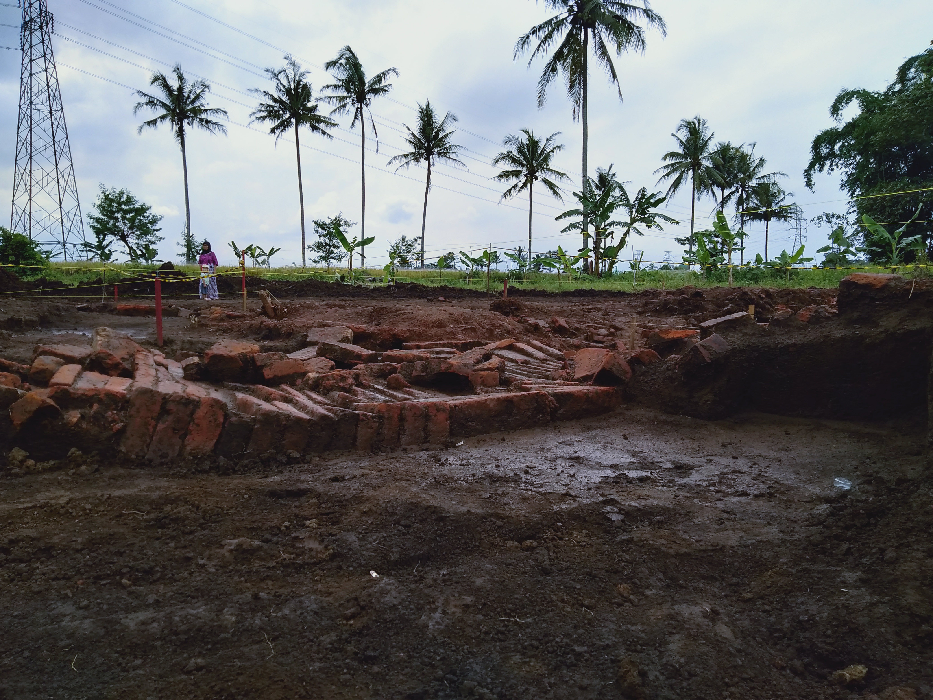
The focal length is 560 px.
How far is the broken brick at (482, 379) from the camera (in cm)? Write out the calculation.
Opposite edges: (468, 379), (499, 378)
Physical size ≈ 28.0 cm
Size in pixels = sqrt((499 - 468)^2 + (379 - 378)^2) = 31 px
Distance from the camera = focal length * physical size / size in pixels = 560 * 28.0 / 31 = 505.8 cm
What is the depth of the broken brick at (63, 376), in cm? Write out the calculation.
Opposite edges: (49, 386), (81, 366)
Physical size ≈ 24.6 cm
Size in pixels = sqrt((81 - 49)^2 + (386 - 366)^2) = 38 px
Distance from the camera = focal length * physical size / size in pixels = 560 * 24.6 / 38 = 362.5 cm
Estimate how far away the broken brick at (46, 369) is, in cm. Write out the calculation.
Opposite edges: (54, 356), (33, 383)
Physical size ≈ 23.1 cm
Size in pixels = sqrt((54 - 33)^2 + (383 - 356)^2) = 34 px
Distance from the camera = focal length * physical size / size in pixels = 560 * 23.1 / 34 = 380.5 cm
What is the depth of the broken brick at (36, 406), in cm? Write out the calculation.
Opposite edges: (10, 418), (57, 405)
Physical size ≈ 28.5 cm
Size in pixels = sqrt((57 - 10)^2 + (418 - 405)^2) = 49 px
Distance from the camera = focal length * physical size / size in pixels = 560 * 28.5 / 49 = 325.7 cm
